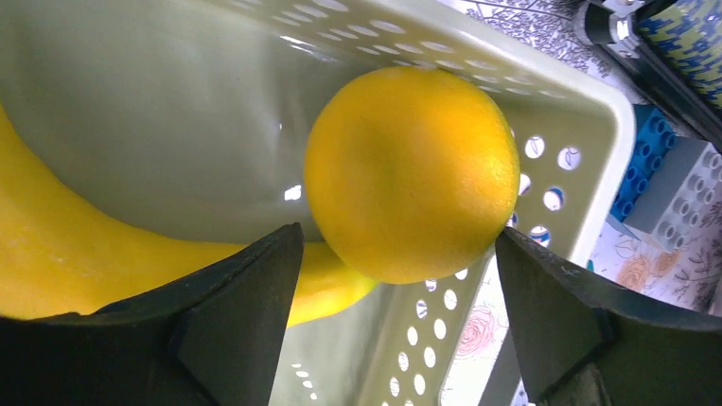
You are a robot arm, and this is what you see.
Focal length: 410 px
Is the round yellow fruit located at (411, 162) within 20 millimetres of the gripper's line of approach? (yes/no)
No.
fingertips to the light green basket located at (182, 53), forward component along the gripper's axis only? Say it as you would aloud.
Forty millimetres.
how far to the yellow banana located at (81, 261) from the fingertips
Say it as you would aloud.
Ninety-five millimetres.
Compared with the jaws, is the light green basket located at (182, 53) on the left or the right?
Left.
